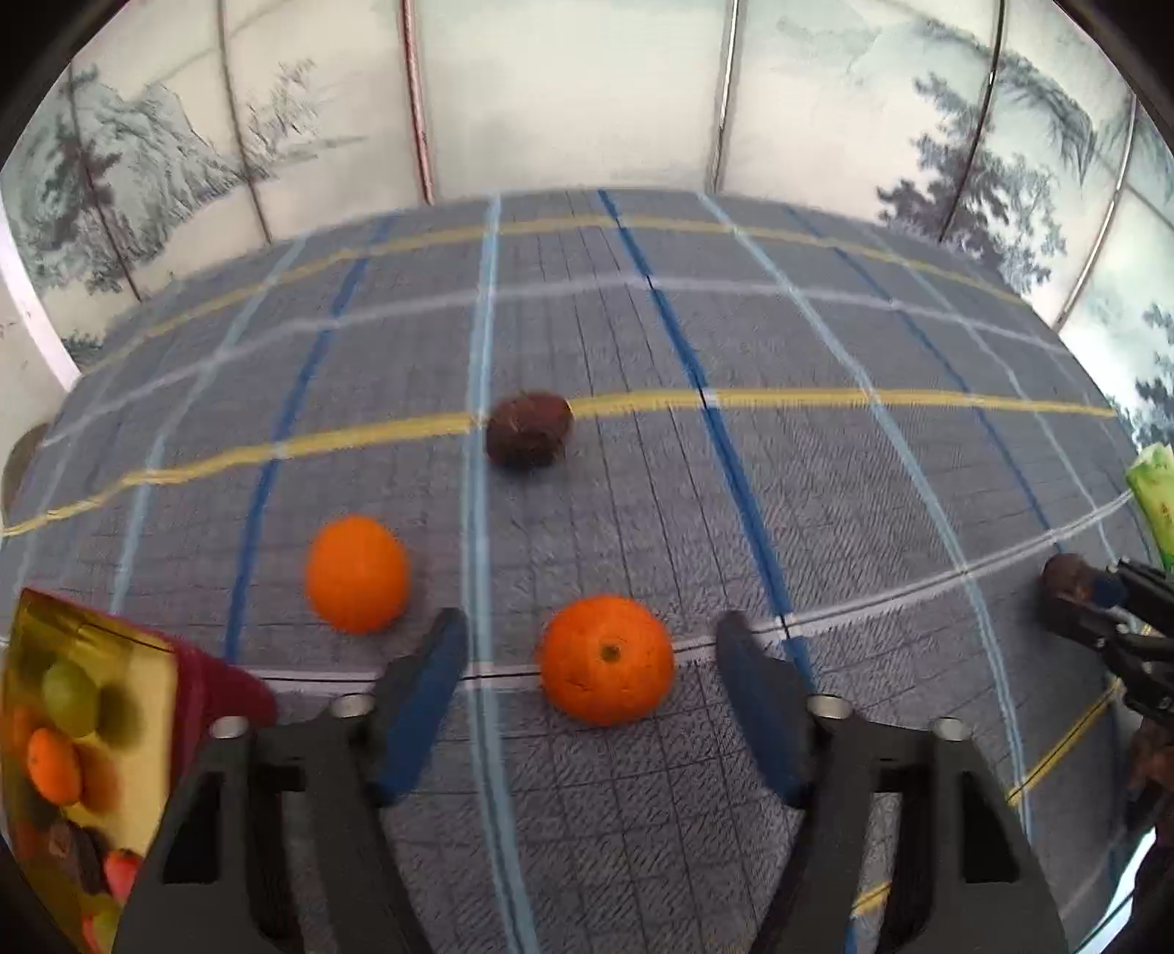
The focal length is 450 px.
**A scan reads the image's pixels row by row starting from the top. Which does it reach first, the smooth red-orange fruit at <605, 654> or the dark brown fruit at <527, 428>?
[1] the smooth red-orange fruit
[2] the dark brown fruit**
[2]

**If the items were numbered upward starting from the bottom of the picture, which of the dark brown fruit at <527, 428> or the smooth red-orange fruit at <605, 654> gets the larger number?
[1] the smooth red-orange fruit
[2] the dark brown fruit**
[2]

